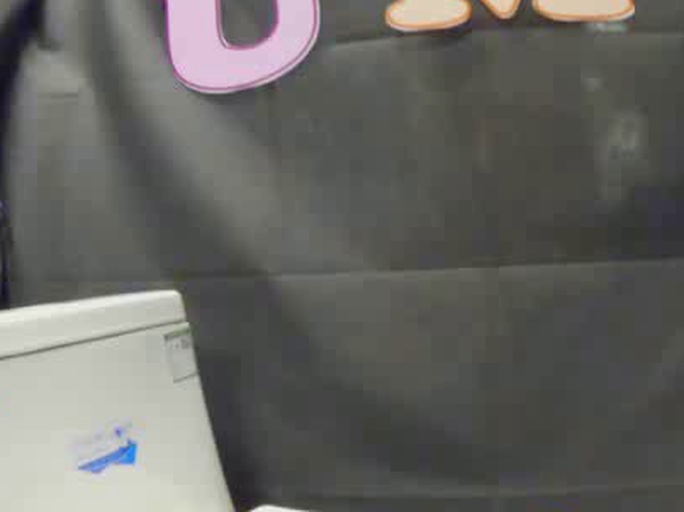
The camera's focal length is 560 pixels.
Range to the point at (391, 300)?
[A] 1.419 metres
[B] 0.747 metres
B
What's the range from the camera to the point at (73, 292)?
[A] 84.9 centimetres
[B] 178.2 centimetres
A
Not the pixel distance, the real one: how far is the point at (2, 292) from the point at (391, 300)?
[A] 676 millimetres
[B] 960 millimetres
A
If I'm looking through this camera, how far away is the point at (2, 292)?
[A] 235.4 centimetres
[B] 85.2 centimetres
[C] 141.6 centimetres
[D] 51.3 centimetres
B
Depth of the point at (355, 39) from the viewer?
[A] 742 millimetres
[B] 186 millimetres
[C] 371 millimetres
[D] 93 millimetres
A
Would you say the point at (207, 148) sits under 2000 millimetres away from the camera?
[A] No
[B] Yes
B
